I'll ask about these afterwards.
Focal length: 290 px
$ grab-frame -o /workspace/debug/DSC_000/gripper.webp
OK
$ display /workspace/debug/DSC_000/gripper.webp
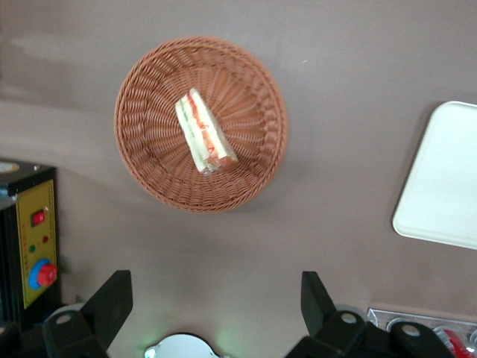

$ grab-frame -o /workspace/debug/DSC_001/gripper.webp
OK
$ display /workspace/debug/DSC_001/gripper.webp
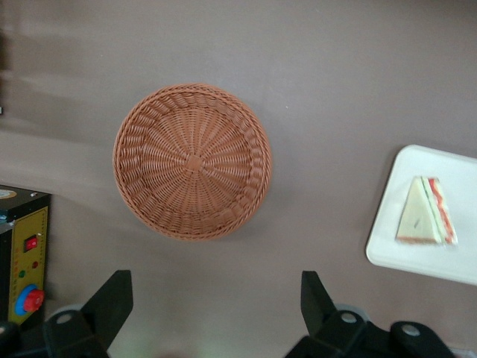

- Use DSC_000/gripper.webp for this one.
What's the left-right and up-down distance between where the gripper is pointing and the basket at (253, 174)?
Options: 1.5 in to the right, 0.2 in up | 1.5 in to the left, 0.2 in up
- 1.5 in to the right, 0.2 in up
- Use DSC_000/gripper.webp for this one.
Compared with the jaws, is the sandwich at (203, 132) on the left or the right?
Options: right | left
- left
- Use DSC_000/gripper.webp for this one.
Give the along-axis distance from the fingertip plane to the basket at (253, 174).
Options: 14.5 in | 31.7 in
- 14.5 in
